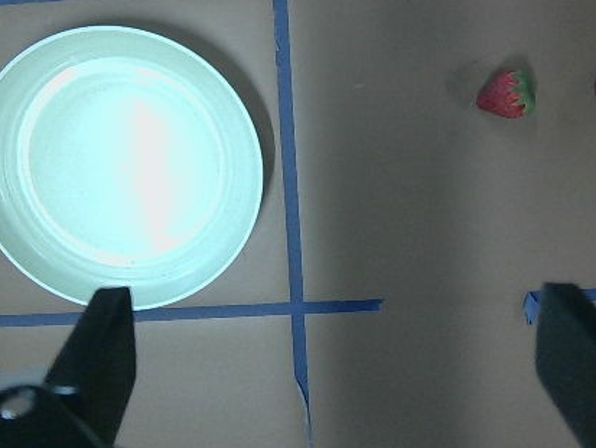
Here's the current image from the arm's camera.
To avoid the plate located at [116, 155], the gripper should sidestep right.
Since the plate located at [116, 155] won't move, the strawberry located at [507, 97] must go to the left in the image to meet it.
